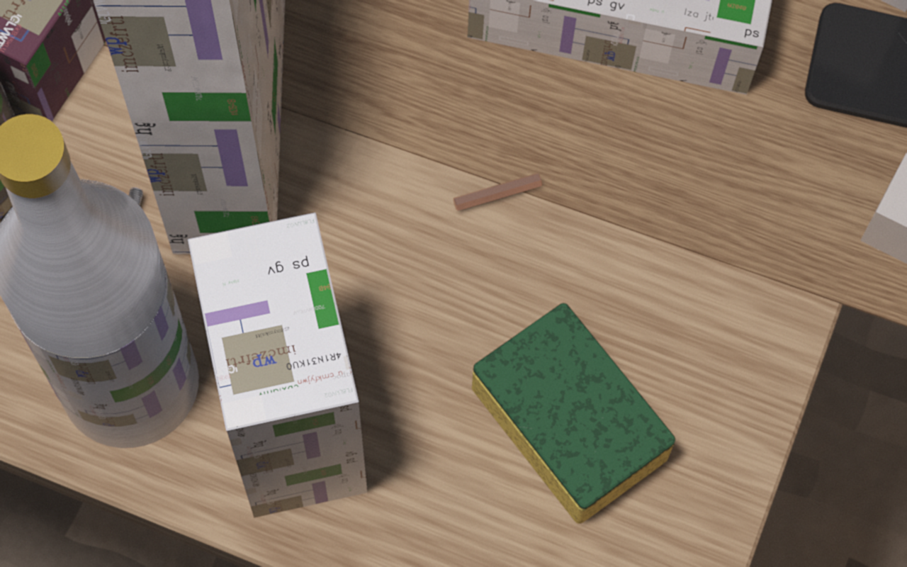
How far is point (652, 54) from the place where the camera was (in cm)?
112.1

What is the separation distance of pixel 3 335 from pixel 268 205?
0.17 meters

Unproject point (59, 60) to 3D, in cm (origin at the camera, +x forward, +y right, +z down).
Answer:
(109.7, -22.1, -12.5)

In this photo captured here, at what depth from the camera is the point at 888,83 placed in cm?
113.6

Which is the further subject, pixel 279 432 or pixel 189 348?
pixel 189 348

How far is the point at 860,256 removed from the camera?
110.5cm

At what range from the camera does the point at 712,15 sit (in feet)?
3.58

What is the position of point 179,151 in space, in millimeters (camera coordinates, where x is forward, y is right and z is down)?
(972, -136, -66)

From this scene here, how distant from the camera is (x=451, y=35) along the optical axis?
45.36 inches

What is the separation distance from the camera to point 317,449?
0.96 m

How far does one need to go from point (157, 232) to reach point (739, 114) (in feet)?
1.12

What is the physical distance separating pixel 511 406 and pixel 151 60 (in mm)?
279

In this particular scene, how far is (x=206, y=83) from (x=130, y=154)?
0.23 meters

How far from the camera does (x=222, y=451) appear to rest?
1060 mm

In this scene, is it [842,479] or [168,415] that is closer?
[168,415]

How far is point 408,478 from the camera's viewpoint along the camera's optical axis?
105.6 cm

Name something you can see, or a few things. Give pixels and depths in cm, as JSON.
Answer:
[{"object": "sponge", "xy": [572, 412], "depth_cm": 103.2}, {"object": "box", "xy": [280, 363], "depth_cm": 90.8}]

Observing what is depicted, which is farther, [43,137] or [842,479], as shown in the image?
[842,479]
